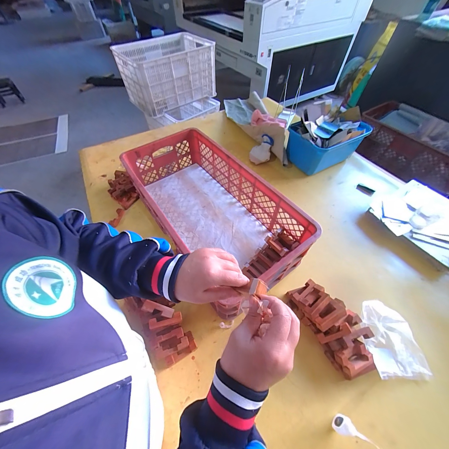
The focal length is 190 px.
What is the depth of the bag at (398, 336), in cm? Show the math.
Edges: (370, 300), (408, 379)
Physical size ≈ 22.5 cm
Size in the image = √((408 − 370)² + (379 − 300)²) = 88 px
Distance from the camera = focal length × physical size / size in the image = 190 × 22.5 / 88 = 48.6 cm
